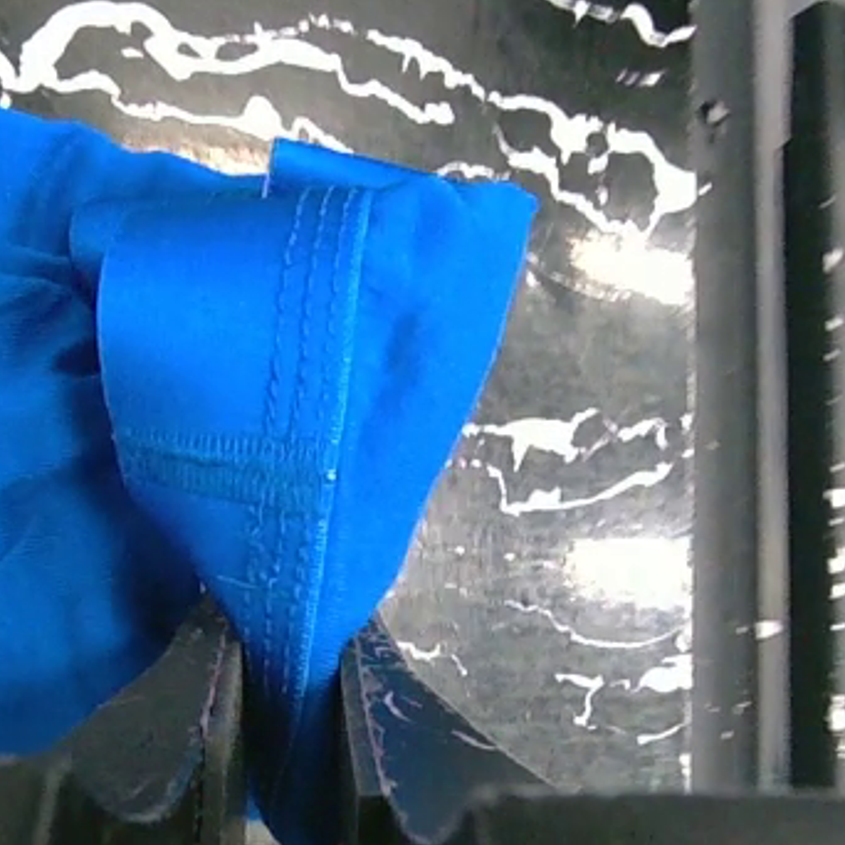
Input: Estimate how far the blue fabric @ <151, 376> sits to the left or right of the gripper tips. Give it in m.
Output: Close to 0.016 metres left.
